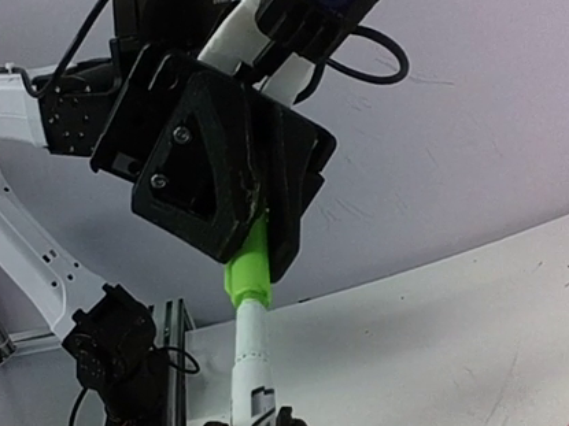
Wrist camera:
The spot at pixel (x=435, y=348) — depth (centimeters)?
The camera is 52.1 cm from the spot at pixel (x=435, y=348).
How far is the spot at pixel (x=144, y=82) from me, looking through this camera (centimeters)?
I'd estimate 18.8 cm.
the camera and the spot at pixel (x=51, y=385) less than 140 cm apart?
yes
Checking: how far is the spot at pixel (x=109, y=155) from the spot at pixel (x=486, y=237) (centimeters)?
Looks like 65.7 cm.
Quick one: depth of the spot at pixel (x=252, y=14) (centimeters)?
18.9 cm, roughly.
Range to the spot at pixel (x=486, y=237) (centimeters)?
71.4 cm from the camera.
